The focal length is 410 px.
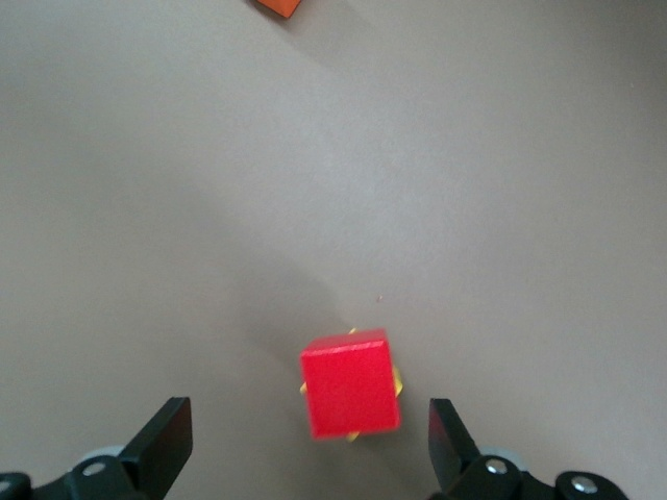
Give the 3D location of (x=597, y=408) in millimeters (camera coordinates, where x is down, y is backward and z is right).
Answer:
(116, -300, 196)

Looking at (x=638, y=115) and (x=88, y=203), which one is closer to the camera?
(x=638, y=115)

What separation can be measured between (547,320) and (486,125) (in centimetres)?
15.8

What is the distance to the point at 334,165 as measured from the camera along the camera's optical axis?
0.324 m

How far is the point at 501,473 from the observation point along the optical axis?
0.330 feet

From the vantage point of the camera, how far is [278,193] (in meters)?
0.327

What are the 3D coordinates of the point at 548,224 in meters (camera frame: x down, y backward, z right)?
(-0.023, -0.308, 0.163)

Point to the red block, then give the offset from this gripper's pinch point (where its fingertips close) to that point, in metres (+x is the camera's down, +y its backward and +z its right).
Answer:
(350,383), offset (0.009, -0.057, 0.018)

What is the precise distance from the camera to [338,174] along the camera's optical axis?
32.4 cm

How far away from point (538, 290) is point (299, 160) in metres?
0.212

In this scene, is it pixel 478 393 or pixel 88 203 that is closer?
pixel 478 393

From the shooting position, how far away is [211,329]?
1.077ft

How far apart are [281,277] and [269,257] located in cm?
1.9

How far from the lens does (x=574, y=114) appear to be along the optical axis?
30.9 centimetres

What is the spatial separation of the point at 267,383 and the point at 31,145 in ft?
0.951

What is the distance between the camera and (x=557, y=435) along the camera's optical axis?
0.302m

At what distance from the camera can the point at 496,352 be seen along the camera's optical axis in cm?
30.8
